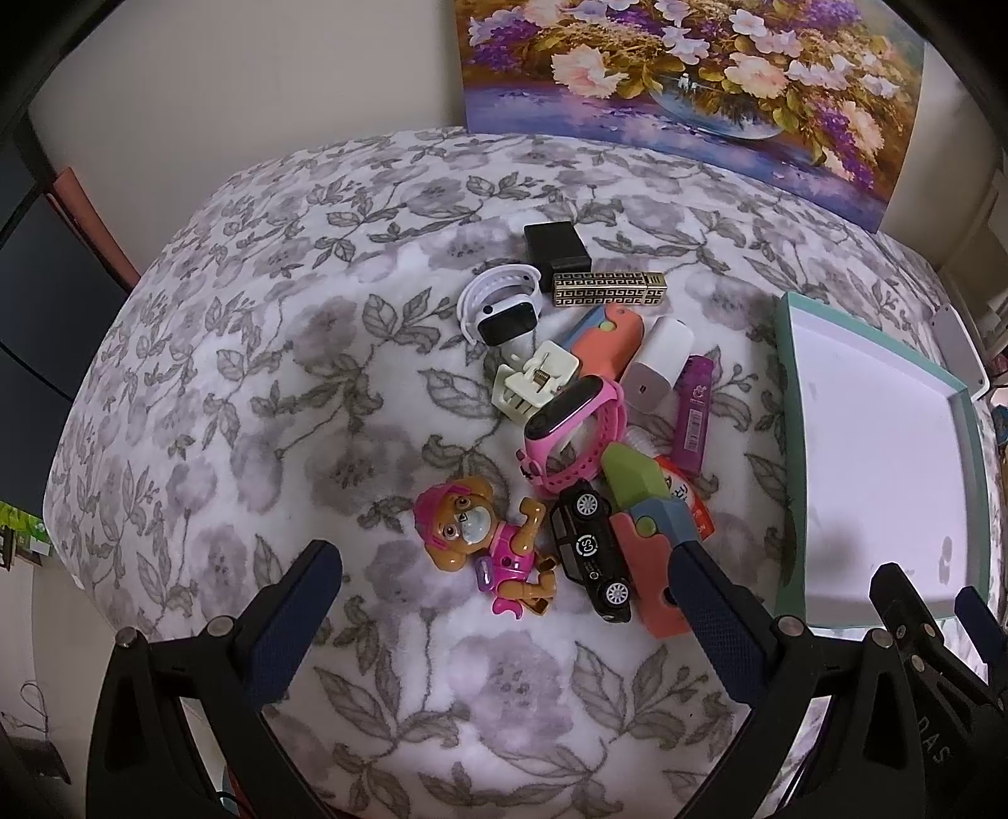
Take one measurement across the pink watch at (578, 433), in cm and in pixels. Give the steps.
Physical span ≈ 6.1 cm
Opposite edges: (526, 478), (623, 395)
Span in pixels = √((623 - 526)² + (478 - 395)²) = 128 px
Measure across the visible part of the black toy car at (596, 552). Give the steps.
Physical span ≈ 2.6 cm
Opposite edges: (562, 562), (618, 546)
Span in pixels = √((618 - 562)² + (562 - 546)²) = 58 px
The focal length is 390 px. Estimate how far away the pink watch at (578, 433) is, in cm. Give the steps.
Distance from the camera = focal length · physical span / span in pixels = 390 · 6.1 / 128 = 18.6 cm
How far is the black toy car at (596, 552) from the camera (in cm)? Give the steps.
Distance from the camera = focal length · physical span / span in pixels = 390 · 2.6 / 58 = 17.5 cm
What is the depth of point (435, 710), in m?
0.159
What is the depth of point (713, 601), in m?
0.077
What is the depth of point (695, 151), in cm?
32.4
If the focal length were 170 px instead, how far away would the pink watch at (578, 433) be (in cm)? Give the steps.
Distance from the camera = focal length · physical span / span in pixels = 170 · 6.1 / 128 = 8.1 cm
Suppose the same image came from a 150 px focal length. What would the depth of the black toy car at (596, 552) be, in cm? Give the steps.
Distance from the camera = focal length · physical span / span in pixels = 150 · 2.6 / 58 = 6.7 cm
